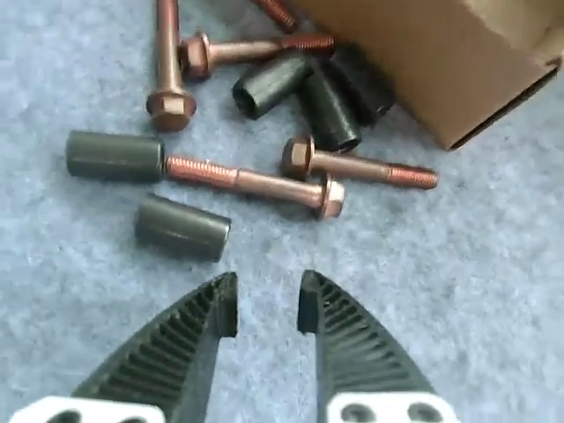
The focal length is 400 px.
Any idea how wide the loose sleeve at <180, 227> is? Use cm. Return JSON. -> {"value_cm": 2.1}
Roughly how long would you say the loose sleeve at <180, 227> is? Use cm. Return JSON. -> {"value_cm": 3.3}
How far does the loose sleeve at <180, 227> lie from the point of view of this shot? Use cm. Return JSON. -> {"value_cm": 14.5}
